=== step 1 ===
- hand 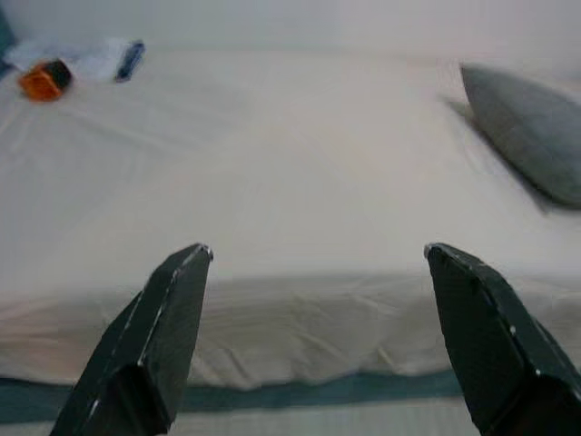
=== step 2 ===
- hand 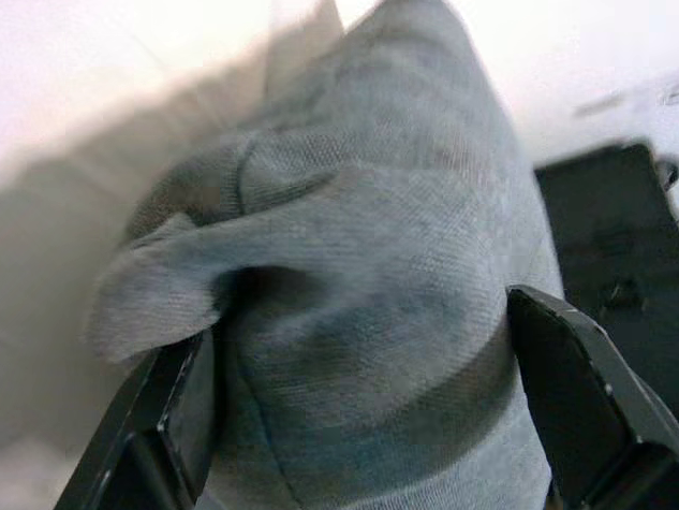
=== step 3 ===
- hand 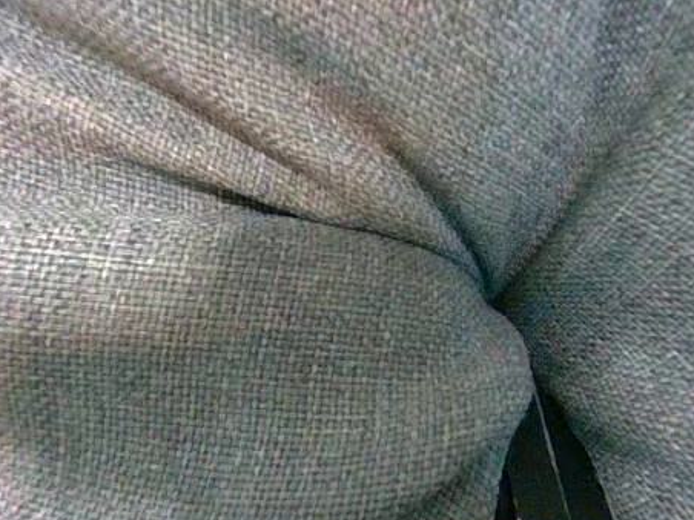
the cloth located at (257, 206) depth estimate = 63 mm.
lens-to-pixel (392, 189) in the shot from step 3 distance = 62 mm.
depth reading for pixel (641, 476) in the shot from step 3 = 71 mm.
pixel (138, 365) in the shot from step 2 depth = 76 mm.
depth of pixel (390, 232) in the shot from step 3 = 64 mm.
